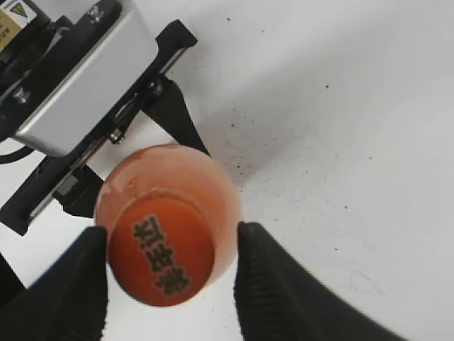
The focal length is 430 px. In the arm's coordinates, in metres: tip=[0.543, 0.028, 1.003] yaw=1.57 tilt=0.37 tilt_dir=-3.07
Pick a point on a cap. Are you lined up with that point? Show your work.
Cap: pixel (161, 253)
Where the gripper would land: (172, 258)
Offset right in the picture ≈ -0.003 m
Offset up in the picture ≈ 0.003 m
Picture right, in the arm's axes = (cos(yaw), sin(yaw)) = (cos(1.57), sin(1.57)) = (0.001, 1.000)
Picture up, in the arm's axes = (-sin(yaw), cos(yaw)) = (-1.000, 0.001)
Move = offset right * picture right + offset up * picture up = -0.003 * (0.001, 1.000) + 0.003 * (-1.000, 0.001) = (-0.003, -0.003) m
Target = tip + move = (0.543, 0.028) + (-0.003, -0.003) = (0.540, 0.025) m
Length of the move = sqrt((-0.003)^2 + (-0.003)^2) = 0.004 m
Lined up (within 0.02 m)? 0.004 < 0.02, so yes
